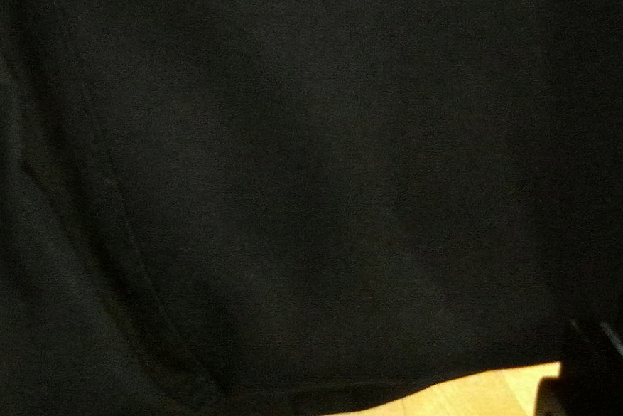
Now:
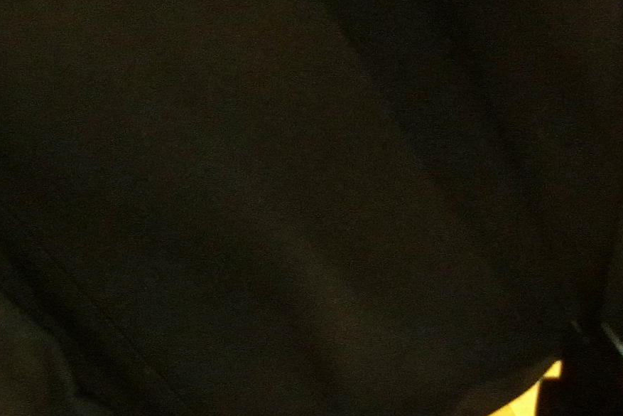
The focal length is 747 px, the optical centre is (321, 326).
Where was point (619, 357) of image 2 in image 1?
on the gripper
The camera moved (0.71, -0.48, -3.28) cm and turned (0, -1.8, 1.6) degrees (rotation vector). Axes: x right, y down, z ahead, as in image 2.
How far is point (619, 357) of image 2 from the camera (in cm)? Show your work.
In image 1: it moves with the camera, so can't triangulate
Depth ≈ 13.6 cm
